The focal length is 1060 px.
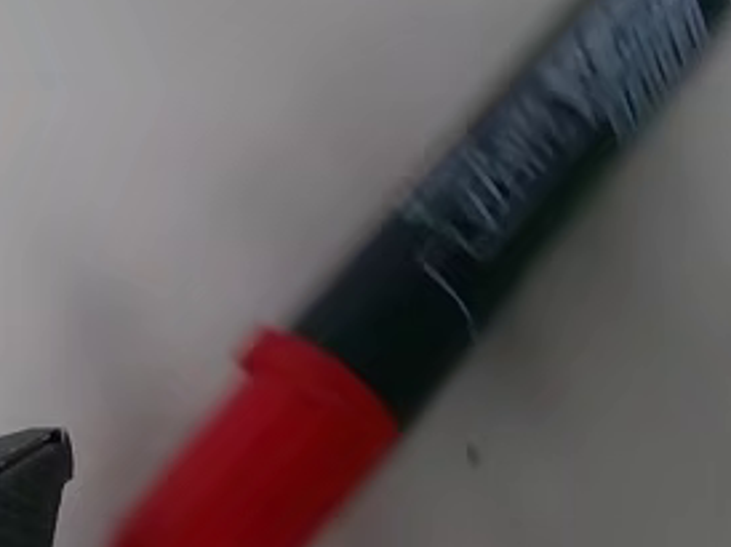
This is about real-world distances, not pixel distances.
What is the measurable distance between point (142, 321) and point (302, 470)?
30mm

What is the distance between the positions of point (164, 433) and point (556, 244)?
5.3 centimetres

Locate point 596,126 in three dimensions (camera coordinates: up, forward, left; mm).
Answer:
(16, 124, -26)

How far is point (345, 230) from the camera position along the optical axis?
131 millimetres

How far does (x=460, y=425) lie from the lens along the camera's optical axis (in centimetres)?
12.4

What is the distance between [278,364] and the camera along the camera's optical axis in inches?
4.37

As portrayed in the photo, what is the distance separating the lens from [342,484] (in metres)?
0.110

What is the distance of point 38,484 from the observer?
0.295 ft

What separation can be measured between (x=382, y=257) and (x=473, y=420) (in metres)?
0.023

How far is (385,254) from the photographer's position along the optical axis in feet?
0.386

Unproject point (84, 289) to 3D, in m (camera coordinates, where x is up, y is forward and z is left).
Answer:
(-0.002, 0.124, 0.033)

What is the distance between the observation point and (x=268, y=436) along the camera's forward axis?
0.108 m

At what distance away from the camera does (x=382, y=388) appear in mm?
112

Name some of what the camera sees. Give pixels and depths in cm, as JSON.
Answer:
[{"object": "red marker", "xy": [433, 254], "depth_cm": 11.7}]
